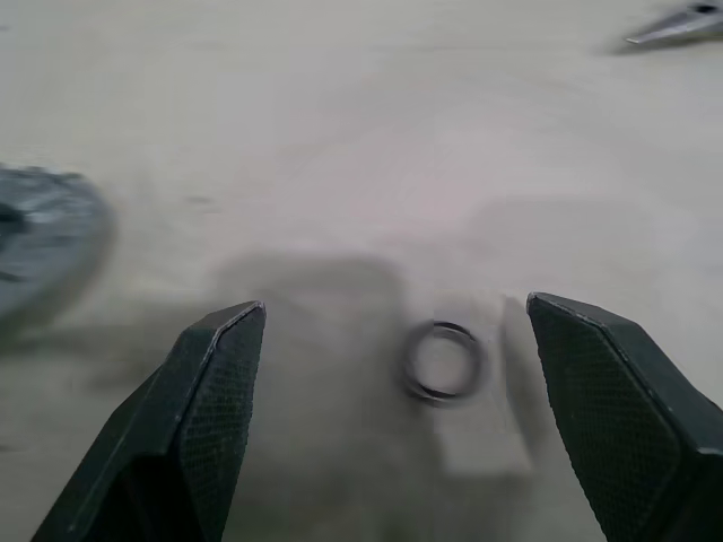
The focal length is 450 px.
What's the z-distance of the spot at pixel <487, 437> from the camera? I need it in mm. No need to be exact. 100
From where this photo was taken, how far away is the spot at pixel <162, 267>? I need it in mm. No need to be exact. 125
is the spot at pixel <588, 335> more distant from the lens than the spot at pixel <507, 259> No.
